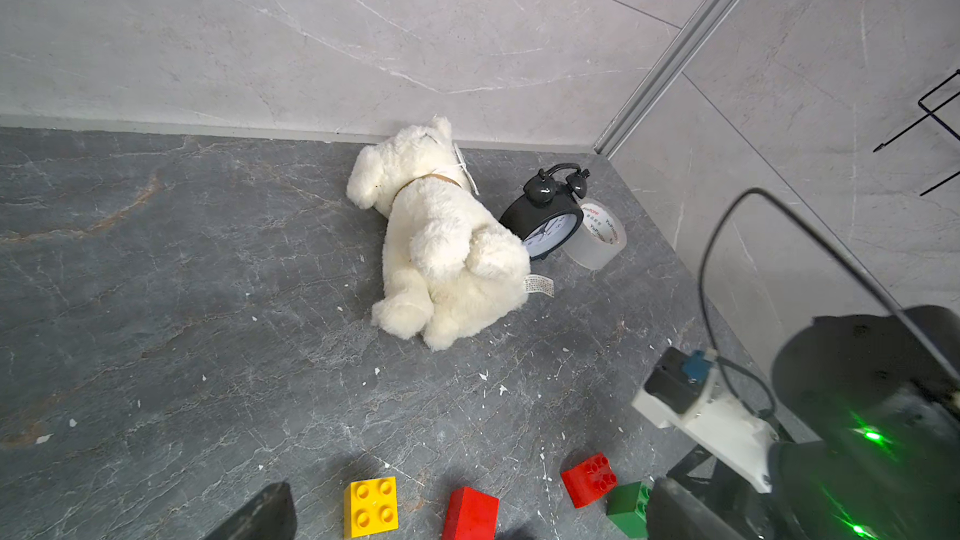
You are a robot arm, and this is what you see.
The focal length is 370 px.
Relative to the gripper, the plush toy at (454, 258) is on the left.
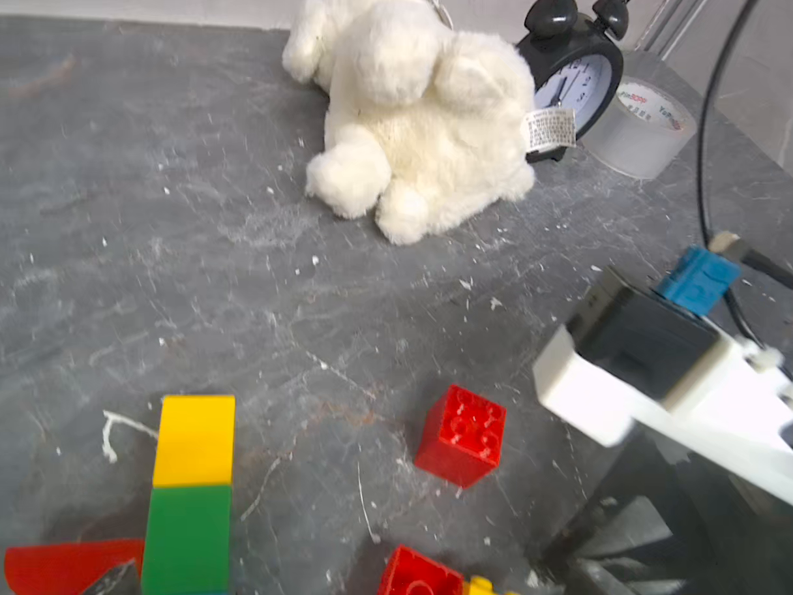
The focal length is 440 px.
Relative to the gripper, the plush toy is on the right.
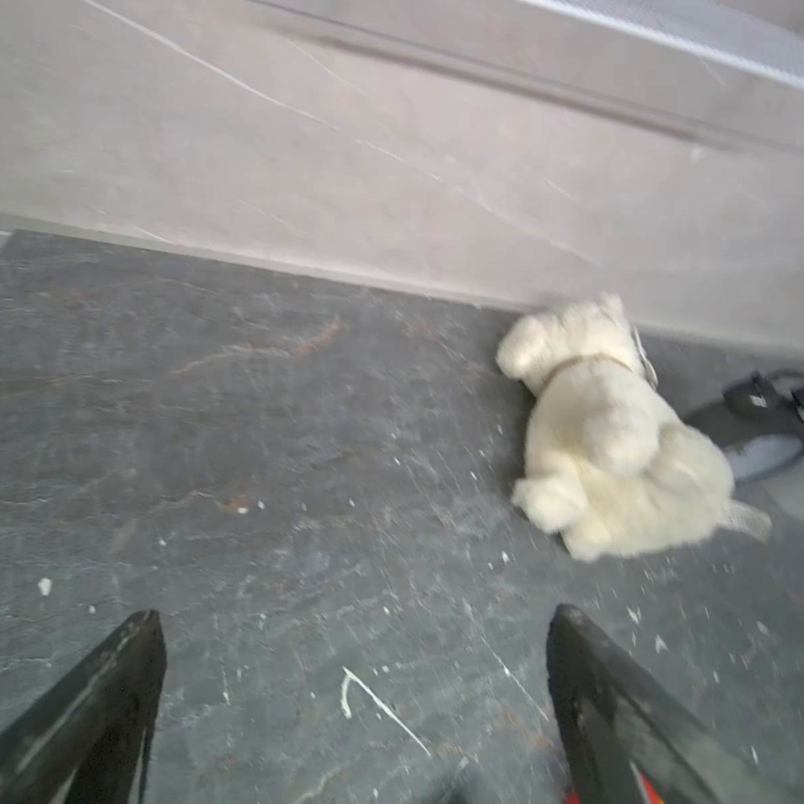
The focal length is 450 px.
Relative to the gripper, the plush toy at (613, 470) is on the right.
